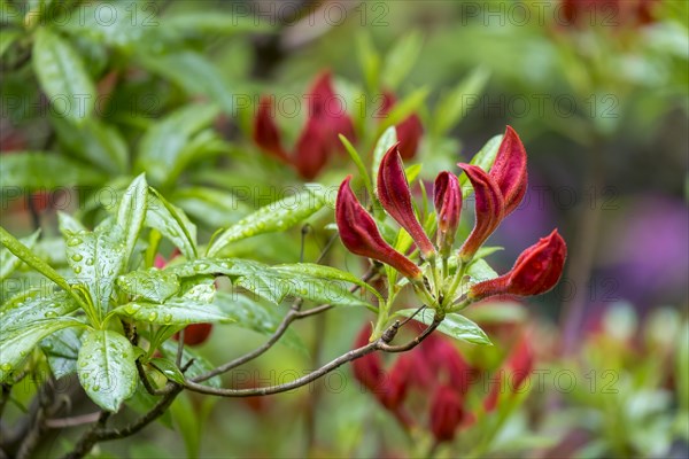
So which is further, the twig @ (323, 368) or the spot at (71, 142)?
spot at (71, 142)
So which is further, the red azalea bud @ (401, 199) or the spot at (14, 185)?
spot at (14, 185)
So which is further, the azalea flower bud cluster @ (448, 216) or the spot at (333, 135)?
spot at (333, 135)
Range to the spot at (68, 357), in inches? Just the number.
20.1
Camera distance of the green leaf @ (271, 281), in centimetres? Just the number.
47.8
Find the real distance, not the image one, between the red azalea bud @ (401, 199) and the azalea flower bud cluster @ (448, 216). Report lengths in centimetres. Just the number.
1.9
